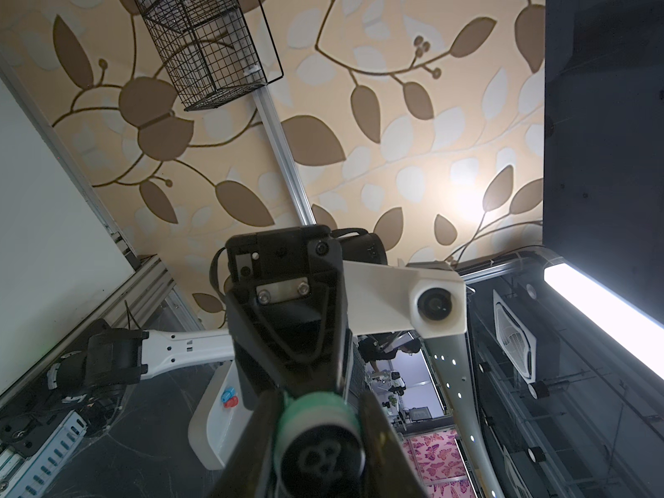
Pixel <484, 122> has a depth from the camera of 57.3 centimetres.
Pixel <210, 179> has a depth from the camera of 61.6 centimetres.
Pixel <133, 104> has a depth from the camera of 54.7 centimetres.
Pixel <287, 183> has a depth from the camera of 59.2 centimetres.
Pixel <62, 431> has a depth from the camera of 40.2 centimetres.
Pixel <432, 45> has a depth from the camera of 51.6 centimetres.
